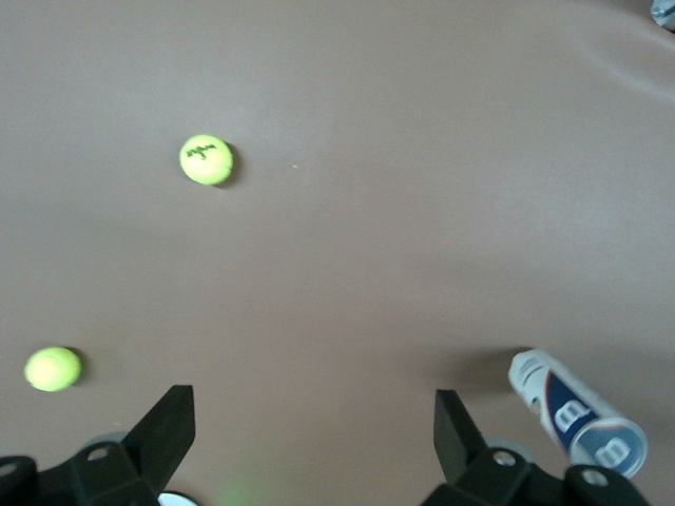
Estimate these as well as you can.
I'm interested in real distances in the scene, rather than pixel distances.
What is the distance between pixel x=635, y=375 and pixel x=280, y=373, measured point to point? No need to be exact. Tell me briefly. Looks like 56 cm.
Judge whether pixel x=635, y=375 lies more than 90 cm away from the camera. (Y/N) N.
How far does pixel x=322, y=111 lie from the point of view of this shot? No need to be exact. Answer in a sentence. It's about 59 cm away.
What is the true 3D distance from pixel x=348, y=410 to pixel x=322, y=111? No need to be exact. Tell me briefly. approx 47 cm
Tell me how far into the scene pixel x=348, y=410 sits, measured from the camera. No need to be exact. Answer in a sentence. It's about 66 cm away.
